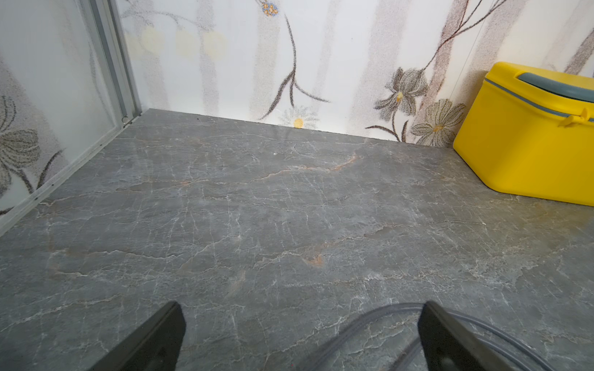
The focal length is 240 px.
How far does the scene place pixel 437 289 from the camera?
238mm

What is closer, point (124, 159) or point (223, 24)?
point (124, 159)

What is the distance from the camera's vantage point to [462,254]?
0.275 metres

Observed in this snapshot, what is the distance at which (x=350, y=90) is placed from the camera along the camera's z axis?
1.465 feet

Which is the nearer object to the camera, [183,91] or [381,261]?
[381,261]

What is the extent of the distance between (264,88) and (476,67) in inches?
15.22

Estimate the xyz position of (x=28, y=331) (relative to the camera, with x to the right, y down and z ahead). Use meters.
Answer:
(-0.181, 0.092, 0.168)

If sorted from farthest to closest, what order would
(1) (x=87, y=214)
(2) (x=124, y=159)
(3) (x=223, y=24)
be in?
(3) (x=223, y=24) > (2) (x=124, y=159) > (1) (x=87, y=214)

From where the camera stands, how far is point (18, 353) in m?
0.158

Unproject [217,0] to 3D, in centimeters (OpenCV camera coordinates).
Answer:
(-12.1, -26.3, 35.9)

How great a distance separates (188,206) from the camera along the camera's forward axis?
0.271 meters

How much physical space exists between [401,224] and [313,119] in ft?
0.858

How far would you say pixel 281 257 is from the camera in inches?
9.39

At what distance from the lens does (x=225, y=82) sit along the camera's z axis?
428mm

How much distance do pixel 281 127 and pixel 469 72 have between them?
356mm

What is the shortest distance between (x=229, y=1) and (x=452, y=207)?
0.431m

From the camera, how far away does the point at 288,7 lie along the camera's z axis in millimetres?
370

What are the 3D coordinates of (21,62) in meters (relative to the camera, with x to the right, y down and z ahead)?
(-0.329, -0.138, 0.287)

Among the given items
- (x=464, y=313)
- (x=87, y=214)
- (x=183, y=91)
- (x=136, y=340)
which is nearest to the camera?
(x=136, y=340)

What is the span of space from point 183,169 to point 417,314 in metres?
0.299

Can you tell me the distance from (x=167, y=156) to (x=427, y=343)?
343mm

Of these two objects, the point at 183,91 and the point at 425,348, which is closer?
the point at 425,348

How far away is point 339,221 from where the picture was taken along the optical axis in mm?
286
